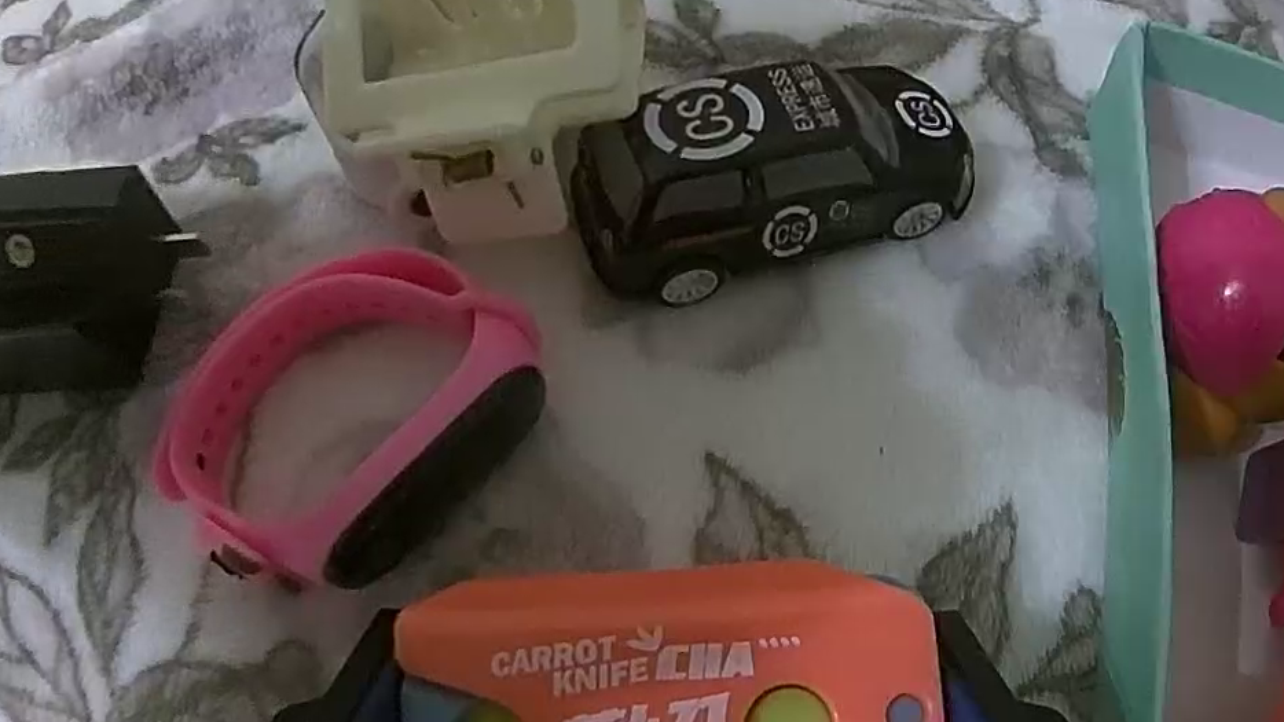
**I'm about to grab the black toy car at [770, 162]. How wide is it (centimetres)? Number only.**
3.3

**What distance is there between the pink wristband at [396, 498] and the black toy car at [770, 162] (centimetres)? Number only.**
7.6

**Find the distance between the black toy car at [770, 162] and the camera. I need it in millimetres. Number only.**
128

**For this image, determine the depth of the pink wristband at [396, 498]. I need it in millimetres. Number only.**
117

